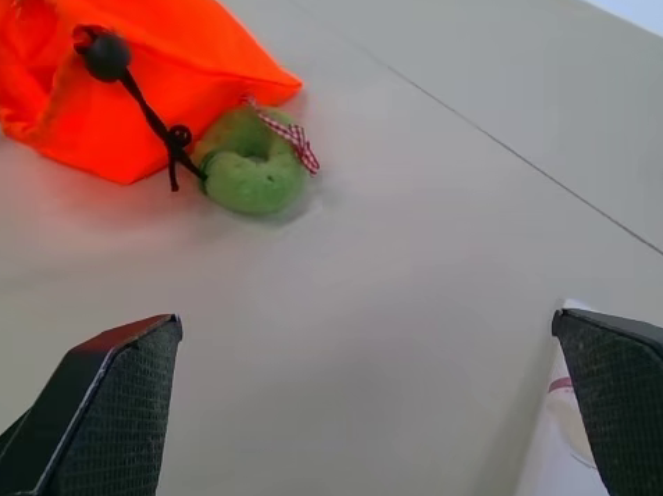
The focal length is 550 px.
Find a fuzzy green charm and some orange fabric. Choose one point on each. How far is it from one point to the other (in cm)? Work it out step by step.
Fuzzy green charm: at (255, 170), depth ≈ 26.0 cm
Orange fabric: at (10, 25), depth ≈ 24.8 cm
Offset across the image ≈ 12.8 cm
Depth offset = 26.0 - 24.8 = 1.2 cm
Distance = √(offset across the image² + depth offset²) = √(12.8² + 1.2²) = 12.9 cm
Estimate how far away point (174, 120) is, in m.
0.25
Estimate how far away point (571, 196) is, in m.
0.34
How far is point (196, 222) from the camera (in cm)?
26.4
